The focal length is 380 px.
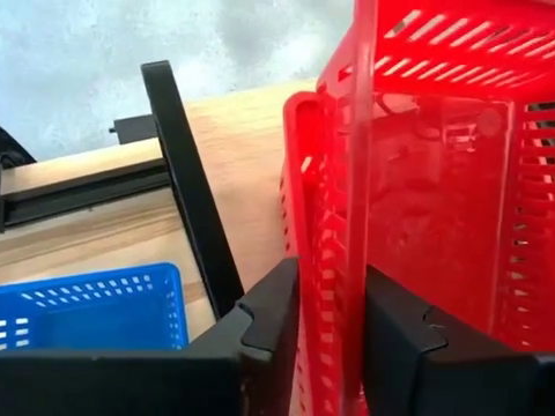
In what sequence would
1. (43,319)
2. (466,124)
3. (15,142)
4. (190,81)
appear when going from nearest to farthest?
(466,124)
(43,319)
(15,142)
(190,81)

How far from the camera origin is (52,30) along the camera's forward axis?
1210mm

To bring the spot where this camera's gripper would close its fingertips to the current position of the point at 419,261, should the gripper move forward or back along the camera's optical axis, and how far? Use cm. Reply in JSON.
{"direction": "forward", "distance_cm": 6.2}

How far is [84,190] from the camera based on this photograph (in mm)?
288

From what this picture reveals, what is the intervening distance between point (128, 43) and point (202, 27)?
26.0 cm

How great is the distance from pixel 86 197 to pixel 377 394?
0.273 meters

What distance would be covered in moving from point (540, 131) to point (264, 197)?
132 mm

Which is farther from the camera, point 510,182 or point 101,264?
point 101,264

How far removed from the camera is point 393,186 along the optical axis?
16.7cm

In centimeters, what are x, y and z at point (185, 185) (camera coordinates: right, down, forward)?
(-3.4, -0.8, 14.1)

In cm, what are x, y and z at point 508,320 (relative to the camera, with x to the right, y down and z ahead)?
(11.4, 5.6, 17.9)

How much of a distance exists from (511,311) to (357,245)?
0.476ft

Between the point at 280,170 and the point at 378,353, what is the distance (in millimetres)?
121

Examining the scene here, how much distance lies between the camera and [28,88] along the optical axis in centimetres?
114.7

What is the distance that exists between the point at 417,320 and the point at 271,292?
30mm

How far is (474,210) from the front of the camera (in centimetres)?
17.4

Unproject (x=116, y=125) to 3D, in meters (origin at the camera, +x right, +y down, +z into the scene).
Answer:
(-0.288, -0.148, 0.681)

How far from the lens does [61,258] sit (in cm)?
28.5

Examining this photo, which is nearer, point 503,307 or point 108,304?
point 503,307

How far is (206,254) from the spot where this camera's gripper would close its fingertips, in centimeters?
4.9

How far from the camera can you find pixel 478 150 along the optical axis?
0.173 m

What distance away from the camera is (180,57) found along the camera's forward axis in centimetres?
129.0

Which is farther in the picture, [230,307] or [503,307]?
[503,307]

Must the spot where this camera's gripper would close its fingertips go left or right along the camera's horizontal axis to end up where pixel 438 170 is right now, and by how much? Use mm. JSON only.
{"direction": "right", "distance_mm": 60}

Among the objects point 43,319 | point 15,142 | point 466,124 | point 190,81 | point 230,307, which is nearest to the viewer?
point 230,307

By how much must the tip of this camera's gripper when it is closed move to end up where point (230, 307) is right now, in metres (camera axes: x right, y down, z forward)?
(-0.031, 0.015, 0.024)

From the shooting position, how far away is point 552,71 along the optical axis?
0.147m
